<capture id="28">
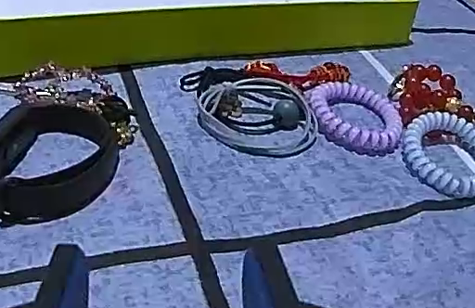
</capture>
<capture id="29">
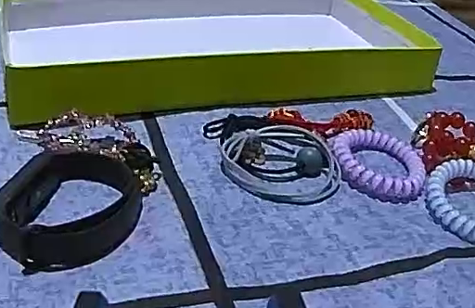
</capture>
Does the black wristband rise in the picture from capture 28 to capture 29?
no
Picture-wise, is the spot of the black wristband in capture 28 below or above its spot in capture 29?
above
